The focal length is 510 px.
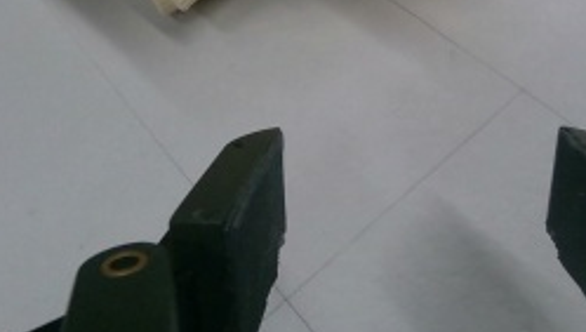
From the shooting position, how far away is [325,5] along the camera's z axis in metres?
0.183

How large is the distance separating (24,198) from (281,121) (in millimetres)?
82

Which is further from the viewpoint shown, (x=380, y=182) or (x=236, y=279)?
(x=380, y=182)

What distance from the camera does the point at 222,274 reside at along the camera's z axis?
0.238 feet

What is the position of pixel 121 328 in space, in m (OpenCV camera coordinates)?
(-0.018, 0.017, 0.059)

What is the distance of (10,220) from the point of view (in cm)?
16.9

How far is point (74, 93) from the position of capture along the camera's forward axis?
19.0cm

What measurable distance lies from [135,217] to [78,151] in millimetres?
34

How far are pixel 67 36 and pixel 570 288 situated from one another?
0.629 feet

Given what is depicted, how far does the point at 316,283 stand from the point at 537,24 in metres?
0.111

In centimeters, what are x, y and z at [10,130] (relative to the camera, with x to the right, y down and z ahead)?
(-9.3, -1.2, 18.7)

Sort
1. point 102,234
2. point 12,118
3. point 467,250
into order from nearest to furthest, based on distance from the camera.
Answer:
point 467,250 < point 102,234 < point 12,118

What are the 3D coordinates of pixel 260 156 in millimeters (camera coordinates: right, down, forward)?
(-5, -2, 89)

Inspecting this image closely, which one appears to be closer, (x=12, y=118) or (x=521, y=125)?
(x=521, y=125)

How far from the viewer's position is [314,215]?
146 mm

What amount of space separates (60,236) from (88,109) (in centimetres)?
4.6

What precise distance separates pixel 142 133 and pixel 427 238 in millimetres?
98

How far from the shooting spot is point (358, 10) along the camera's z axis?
0.178 m

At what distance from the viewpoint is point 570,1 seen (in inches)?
6.36

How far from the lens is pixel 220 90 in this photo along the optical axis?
0.174m

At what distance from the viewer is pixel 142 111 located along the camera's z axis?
179 millimetres

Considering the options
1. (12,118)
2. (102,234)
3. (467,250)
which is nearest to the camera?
(467,250)
